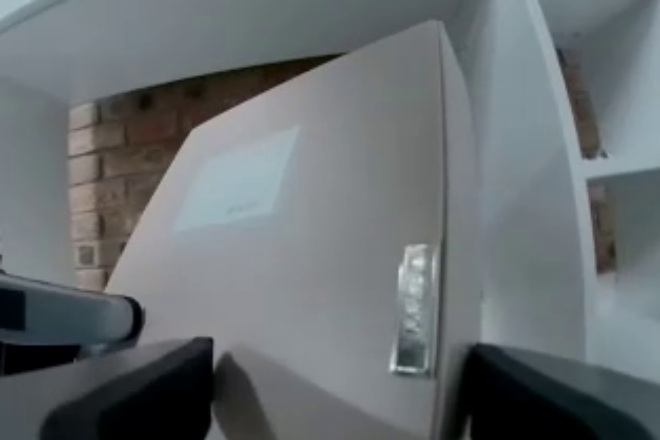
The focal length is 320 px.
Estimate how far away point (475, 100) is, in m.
0.399
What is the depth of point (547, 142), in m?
0.264
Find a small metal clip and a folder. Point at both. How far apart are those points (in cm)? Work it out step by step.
Small metal clip: at (416, 308), depth ≈ 7.2 cm
Folder: at (306, 283), depth ≈ 9.3 cm
Gap in the image plane ≈ 2.8 cm
Depth gap = 9.3 - 7.2 = 2.1 cm
Total distance = √(gap in the image plane² + depth gap²) = √(2.8² + 2.1²) = 3.5 cm
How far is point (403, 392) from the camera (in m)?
0.063
